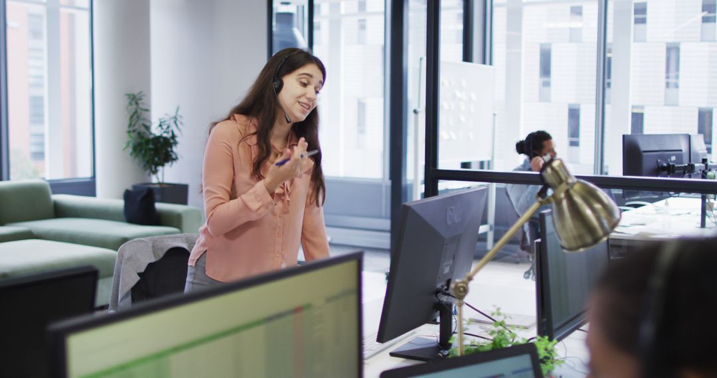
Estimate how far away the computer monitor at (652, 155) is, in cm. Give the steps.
Endpoints: (622, 155), (690, 155)
Real span: about 35.3 cm
Span in pixels = 690 - 622 = 68 px
Focal length: about 710 px
Depth = focal length * real span / span in pixels = 710 * 35.3 / 68 = 368.6 cm
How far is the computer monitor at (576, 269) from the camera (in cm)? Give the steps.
Endpoints: (544, 212), (559, 340)
Real span: about 32.4 cm
Span in pixels = sqrt((559 - 544)^2 + (340 - 212)^2) = 129 px
Depth = focal length * real span / span in pixels = 710 * 32.4 / 129 = 178.3 cm
